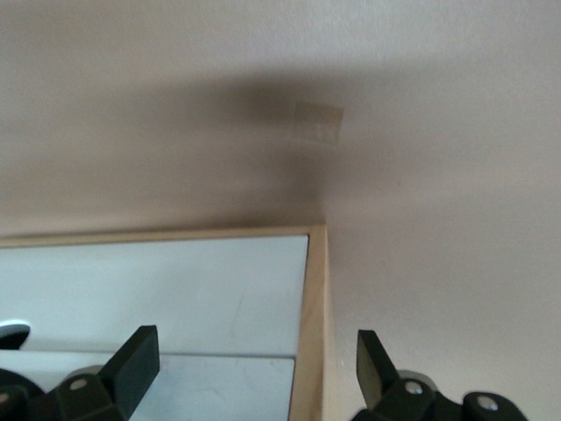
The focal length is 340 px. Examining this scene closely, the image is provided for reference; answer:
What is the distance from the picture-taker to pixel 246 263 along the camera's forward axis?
209mm

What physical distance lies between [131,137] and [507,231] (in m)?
0.259

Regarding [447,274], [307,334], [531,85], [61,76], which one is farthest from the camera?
[447,274]

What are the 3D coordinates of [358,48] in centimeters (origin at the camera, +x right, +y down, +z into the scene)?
(4.2, -9.0, 18.6)

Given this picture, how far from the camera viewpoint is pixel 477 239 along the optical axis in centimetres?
22.9

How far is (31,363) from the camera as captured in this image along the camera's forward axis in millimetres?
166

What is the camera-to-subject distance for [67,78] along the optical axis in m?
0.214

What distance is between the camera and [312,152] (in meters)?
0.216

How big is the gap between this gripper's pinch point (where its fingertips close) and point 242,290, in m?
0.033

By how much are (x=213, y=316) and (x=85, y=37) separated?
18.1 cm

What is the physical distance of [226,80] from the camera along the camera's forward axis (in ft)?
0.665

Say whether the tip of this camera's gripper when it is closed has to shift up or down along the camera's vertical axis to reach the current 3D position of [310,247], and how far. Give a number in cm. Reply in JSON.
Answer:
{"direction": "up", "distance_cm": 3.7}

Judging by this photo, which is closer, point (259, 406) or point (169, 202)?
point (259, 406)

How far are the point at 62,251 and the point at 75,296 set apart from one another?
2.34 inches

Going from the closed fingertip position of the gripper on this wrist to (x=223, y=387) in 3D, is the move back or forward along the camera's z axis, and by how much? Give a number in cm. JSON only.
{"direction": "back", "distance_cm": 1.9}

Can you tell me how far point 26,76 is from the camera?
0.712ft

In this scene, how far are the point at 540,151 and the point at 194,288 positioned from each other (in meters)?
0.219

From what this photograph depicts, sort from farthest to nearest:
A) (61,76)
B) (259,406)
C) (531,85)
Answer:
(61,76), (531,85), (259,406)

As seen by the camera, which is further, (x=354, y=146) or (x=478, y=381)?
(x=478, y=381)

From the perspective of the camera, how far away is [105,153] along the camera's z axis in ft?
0.772

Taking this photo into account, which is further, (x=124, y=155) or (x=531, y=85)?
(x=124, y=155)

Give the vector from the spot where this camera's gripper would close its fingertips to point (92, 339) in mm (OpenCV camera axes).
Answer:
(-90, 8, 14)

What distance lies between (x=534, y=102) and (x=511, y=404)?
166 mm

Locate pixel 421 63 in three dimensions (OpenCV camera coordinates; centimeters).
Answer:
(7.6, -8.2, 18.6)

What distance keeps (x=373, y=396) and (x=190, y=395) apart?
0.254 feet

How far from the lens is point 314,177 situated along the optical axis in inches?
8.82

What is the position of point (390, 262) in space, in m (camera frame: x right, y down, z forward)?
(0.078, 0.037, 0.246)
